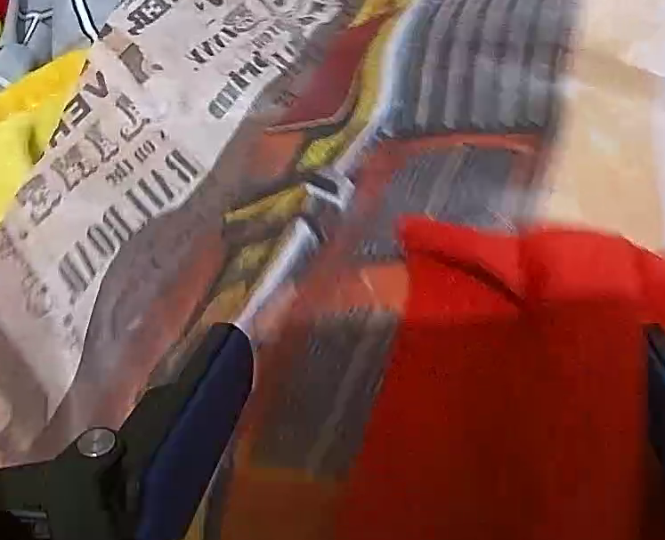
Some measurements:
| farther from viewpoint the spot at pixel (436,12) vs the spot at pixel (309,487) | the spot at pixel (436,12) |
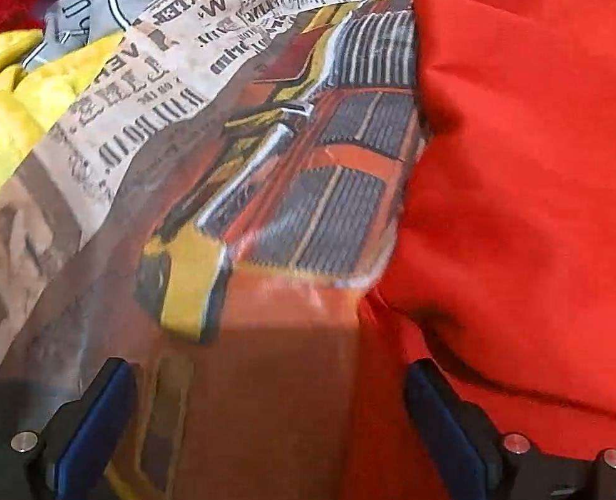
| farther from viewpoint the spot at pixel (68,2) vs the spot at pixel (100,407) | the spot at pixel (68,2) |
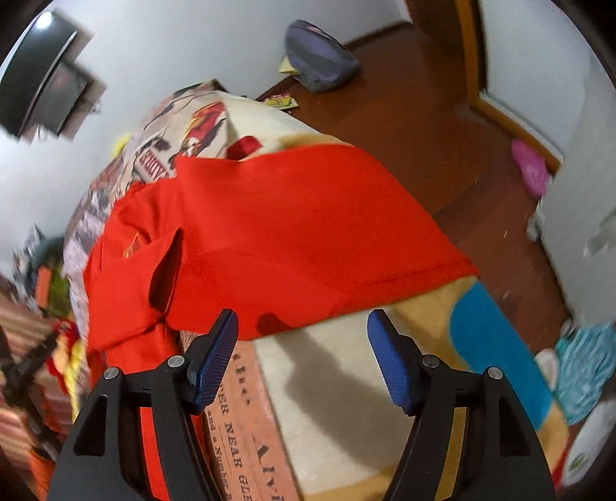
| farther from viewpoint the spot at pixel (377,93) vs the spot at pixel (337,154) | the spot at pixel (377,93) |
